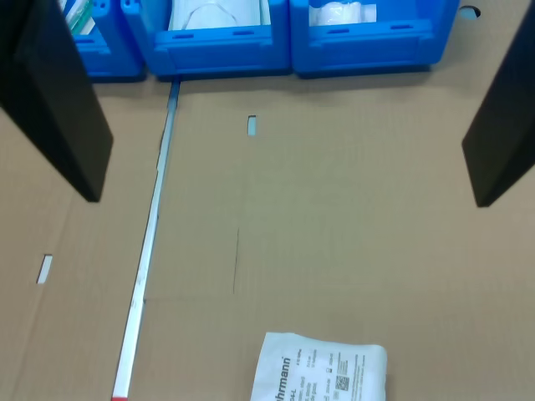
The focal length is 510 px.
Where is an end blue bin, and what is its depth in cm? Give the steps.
Pixel: (410, 33)
Edge pixels: (292, 38), (447, 38)
Size in pixels = 447 - 292 = 155 px
Actual size ≈ 14.6 cm
Depth = focal length × actual size / size in pixels = 510 × 14.6 / 155 = 48.0 cm
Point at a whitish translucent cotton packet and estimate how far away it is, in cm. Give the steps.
Pixel: (299, 368)
Edge pixels: (257, 366), (386, 366)
Size in pixels = 386 - 257 = 129 px
Actual size ≈ 8.6 cm
Depth = focal length × actual size / size in pixels = 510 × 8.6 / 129 = 34.0 cm
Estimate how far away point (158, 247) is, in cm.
44.3
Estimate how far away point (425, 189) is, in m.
0.46
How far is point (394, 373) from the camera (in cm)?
36.9
